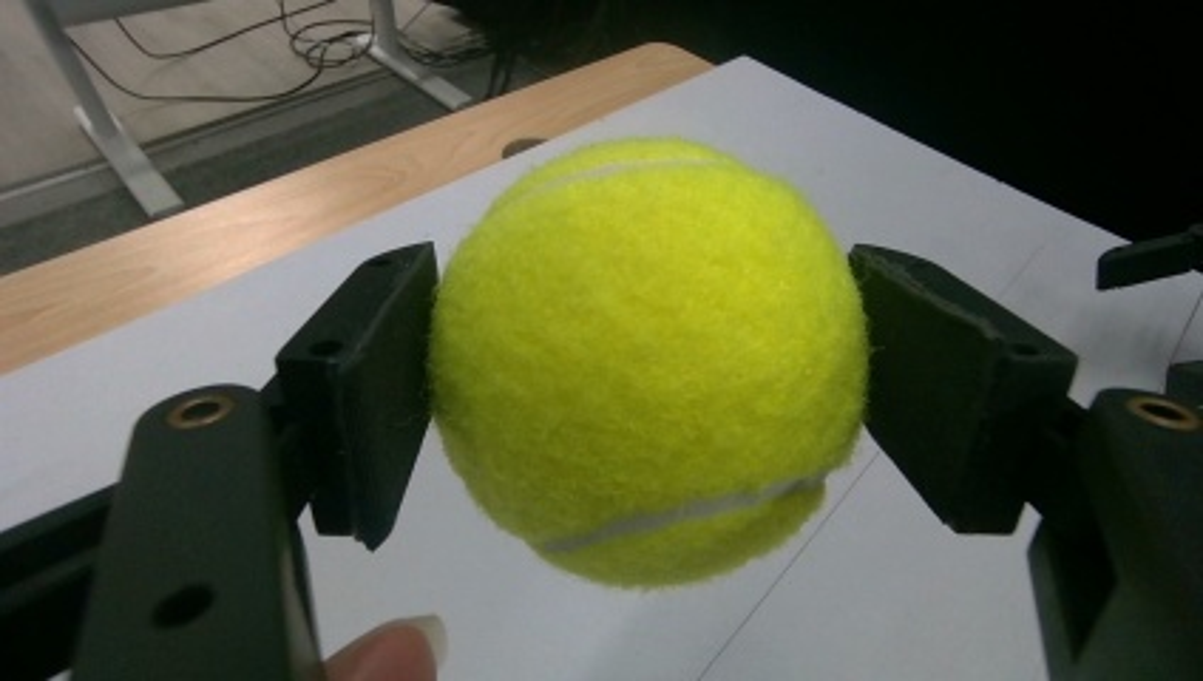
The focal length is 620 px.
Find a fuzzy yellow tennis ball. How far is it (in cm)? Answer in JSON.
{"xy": [651, 353], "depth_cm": 7.9}
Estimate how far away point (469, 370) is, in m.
0.090
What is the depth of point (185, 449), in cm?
6.6
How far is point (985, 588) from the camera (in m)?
0.257
